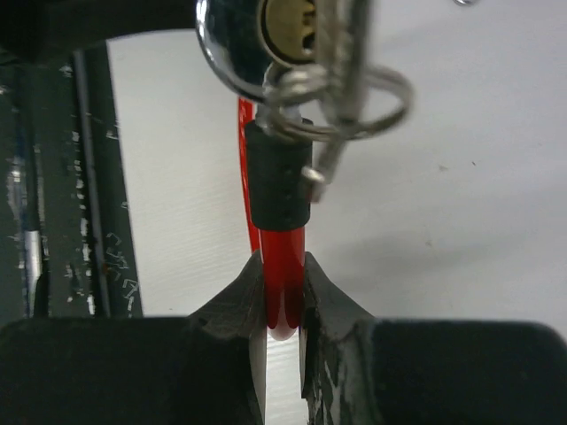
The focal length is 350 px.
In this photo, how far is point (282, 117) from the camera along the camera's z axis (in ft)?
0.263

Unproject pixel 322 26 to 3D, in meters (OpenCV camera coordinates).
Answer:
(0.007, -0.039, 0.070)

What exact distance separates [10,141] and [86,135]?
7.5 centimetres

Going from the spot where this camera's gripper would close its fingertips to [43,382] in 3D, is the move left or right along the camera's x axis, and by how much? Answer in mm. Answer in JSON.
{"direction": "left", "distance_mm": 21}

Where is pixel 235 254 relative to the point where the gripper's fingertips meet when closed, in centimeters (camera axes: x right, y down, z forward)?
(-4.1, 1.3, 13.5)

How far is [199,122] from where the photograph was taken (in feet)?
1.032

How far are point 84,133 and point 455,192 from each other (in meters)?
0.345

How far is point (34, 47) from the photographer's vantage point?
9.2cm

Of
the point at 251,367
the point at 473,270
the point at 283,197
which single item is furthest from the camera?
the point at 473,270

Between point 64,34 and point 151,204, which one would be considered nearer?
point 64,34

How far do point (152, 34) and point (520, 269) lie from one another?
0.386 m

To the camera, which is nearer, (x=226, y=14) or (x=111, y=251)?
(x=226, y=14)

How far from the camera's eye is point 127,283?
12.26 inches

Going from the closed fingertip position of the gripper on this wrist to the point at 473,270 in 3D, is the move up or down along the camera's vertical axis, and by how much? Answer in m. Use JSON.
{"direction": "down", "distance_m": 0.021}

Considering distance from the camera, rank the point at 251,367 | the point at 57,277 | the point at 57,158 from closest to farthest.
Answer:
1. the point at 251,367
2. the point at 57,277
3. the point at 57,158

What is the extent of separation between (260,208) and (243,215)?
0.197 metres

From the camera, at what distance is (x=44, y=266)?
30.9cm

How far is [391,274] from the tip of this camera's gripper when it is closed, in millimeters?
140

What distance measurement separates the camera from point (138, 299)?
30.5cm

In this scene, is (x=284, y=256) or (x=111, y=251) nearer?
(x=284, y=256)

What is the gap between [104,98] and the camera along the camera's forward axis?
34.8 cm

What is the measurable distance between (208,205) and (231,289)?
0.676 ft

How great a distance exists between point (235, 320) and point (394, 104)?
261 mm

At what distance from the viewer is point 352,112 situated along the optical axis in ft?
0.238

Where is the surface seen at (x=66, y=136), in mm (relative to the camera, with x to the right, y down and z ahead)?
(-213, -77, 333)

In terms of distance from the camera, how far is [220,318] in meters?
0.077

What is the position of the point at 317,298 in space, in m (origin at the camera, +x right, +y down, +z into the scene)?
(0.008, 0.022, 0.092)
